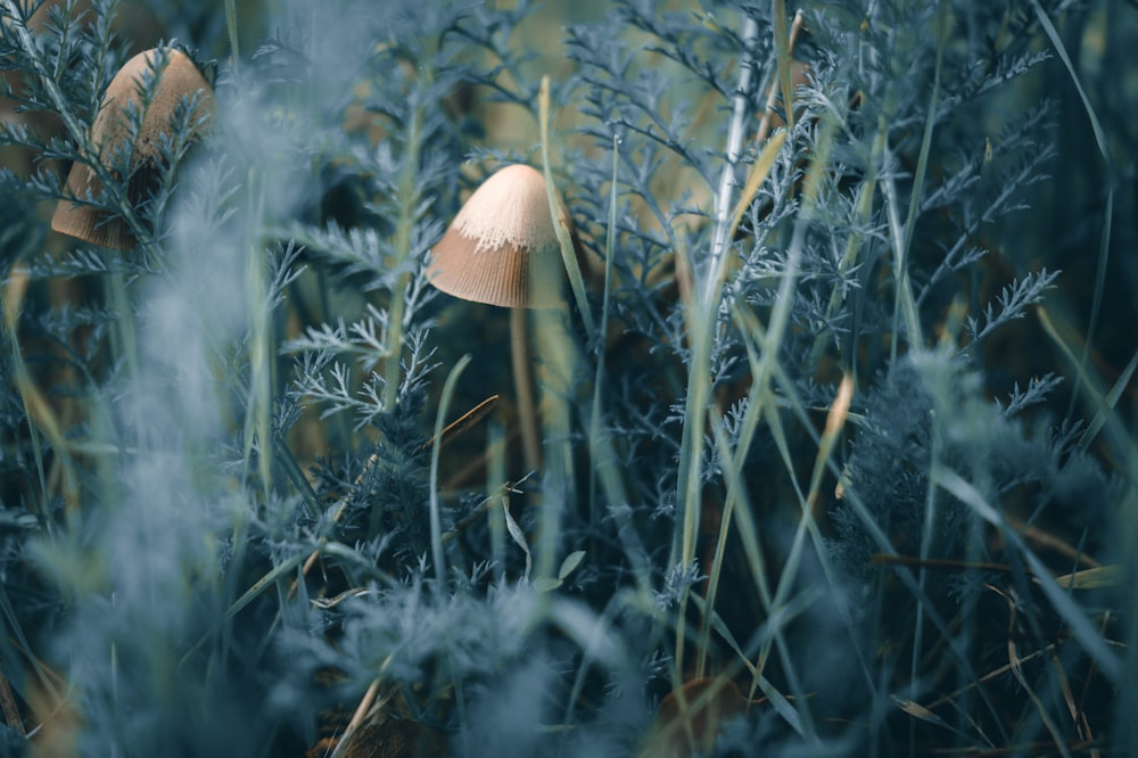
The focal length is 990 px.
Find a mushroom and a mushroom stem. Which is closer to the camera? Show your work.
Mushroom: at (505, 266), depth: about 16.2 cm
Mushroom stem: at (524, 387), depth: about 19.6 cm
Compare the depths: 16.2 < 19.6
Answer: mushroom
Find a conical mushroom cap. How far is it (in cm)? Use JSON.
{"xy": [117, 136], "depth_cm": 15.8}
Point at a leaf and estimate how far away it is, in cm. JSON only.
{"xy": [518, 540], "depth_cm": 14.9}
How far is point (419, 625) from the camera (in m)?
0.13
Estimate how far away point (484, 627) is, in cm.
12.6
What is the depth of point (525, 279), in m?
0.16
